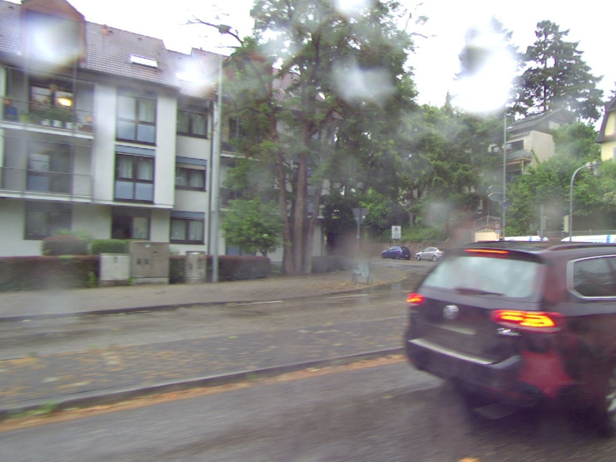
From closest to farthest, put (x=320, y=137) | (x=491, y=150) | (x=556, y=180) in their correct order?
1. (x=320, y=137)
2. (x=556, y=180)
3. (x=491, y=150)

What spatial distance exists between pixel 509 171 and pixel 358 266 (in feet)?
132

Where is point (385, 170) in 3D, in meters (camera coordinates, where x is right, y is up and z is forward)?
(4.93, 3.68, 27.94)

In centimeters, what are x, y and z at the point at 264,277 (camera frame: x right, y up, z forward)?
(-148, -156, 1580)

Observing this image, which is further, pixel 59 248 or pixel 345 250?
pixel 345 250

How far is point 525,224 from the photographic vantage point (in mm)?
41428

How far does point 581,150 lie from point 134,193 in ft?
126

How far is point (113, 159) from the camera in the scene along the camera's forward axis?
71.2 ft

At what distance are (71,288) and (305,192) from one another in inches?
453

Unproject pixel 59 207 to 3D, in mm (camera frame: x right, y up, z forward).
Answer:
(-11354, 1037, 21883)

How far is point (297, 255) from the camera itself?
1938cm

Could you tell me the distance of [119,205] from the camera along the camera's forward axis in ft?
74.0

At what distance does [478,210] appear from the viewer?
53.1 metres

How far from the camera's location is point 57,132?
21.1 m

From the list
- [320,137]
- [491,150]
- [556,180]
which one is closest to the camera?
[320,137]

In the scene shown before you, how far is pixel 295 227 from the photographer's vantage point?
19.4m

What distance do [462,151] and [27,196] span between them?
40.0m

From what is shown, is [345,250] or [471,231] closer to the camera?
[345,250]

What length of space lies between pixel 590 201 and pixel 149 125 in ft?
104

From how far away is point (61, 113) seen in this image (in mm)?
20445

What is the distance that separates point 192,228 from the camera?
24.1 metres

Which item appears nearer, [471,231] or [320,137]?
[320,137]

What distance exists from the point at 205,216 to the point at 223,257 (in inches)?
317
